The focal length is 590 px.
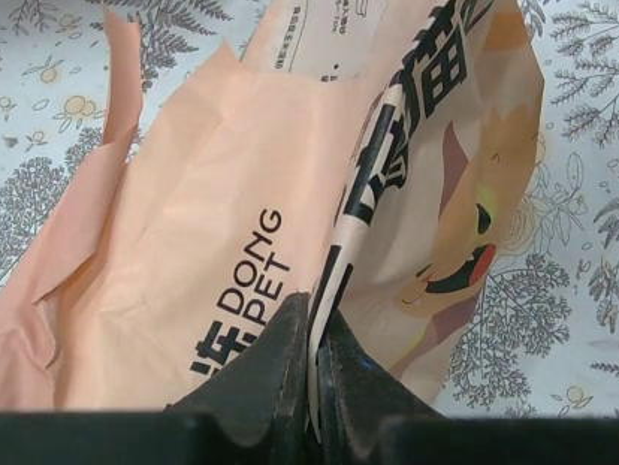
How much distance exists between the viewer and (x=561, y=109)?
1.001 feet

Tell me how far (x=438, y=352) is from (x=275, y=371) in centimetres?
11.7

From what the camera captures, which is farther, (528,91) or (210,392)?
(528,91)

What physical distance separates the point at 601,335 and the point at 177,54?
0.257 meters

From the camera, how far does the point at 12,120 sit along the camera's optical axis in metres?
0.307

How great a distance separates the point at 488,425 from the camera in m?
0.033

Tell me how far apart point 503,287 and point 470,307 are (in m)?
0.080

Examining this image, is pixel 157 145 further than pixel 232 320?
Yes

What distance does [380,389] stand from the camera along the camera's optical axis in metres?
0.088

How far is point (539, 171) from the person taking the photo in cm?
29.5

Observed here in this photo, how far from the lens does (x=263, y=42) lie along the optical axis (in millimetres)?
204

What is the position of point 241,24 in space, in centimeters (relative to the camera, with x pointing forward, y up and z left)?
(32.2, 11.3, 3.7)

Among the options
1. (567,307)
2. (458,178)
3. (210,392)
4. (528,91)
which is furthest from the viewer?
(567,307)

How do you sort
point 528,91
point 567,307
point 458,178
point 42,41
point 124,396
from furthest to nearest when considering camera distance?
point 42,41 → point 567,307 → point 528,91 → point 458,178 → point 124,396

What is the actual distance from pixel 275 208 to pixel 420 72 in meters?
0.056

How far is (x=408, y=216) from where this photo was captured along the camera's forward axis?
0.497 feet

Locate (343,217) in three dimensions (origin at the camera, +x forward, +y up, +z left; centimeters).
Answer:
(12.0, 0.3, -0.7)

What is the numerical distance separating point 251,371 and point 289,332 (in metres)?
0.022

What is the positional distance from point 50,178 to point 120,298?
6.87 inches

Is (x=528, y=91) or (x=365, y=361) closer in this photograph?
(x=365, y=361)

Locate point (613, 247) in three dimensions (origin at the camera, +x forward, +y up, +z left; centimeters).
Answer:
(28.4, -0.7, -14.9)

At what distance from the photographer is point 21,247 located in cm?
28.8

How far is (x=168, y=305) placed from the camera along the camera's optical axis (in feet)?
0.491
